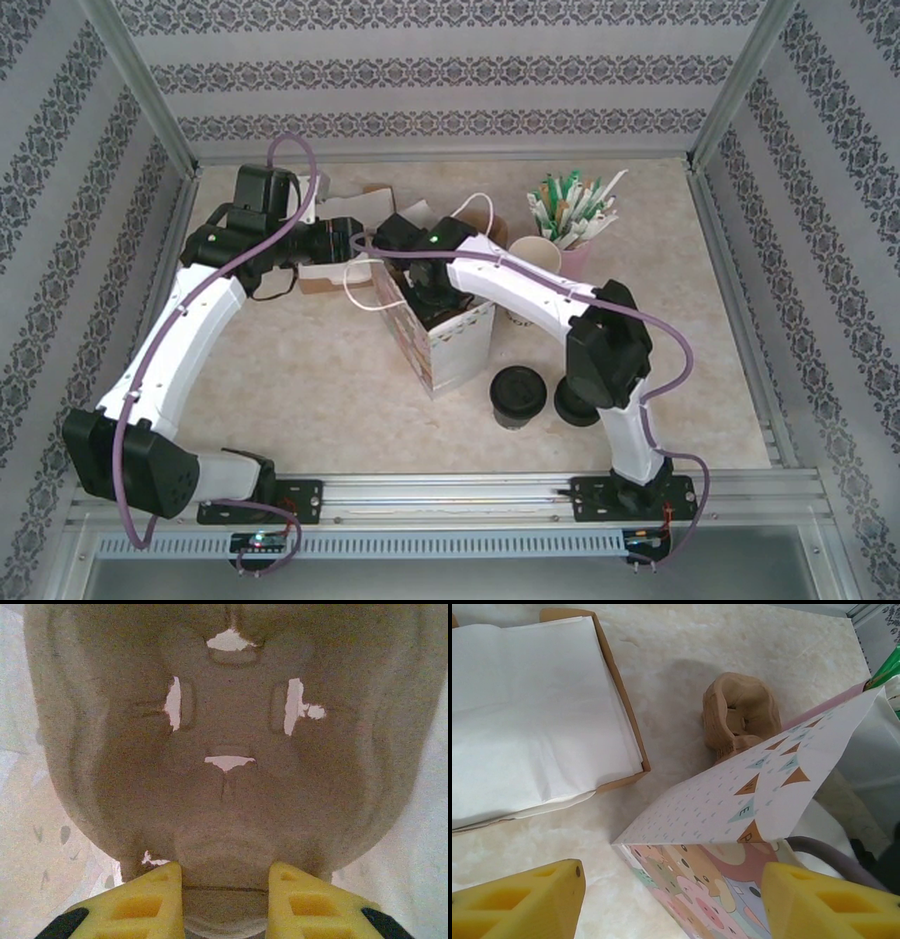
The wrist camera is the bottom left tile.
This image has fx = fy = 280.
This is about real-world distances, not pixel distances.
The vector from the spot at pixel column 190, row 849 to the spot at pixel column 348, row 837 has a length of 0.048m.
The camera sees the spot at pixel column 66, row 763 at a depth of 0.076m.
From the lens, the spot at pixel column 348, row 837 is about 0.085m away.
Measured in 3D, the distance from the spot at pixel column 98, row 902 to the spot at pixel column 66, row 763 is 0.038m.
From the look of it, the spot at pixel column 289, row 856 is 0.084m from the camera.
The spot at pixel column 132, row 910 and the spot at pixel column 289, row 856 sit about 0.047m from each other.
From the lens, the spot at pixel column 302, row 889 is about 0.072m away.
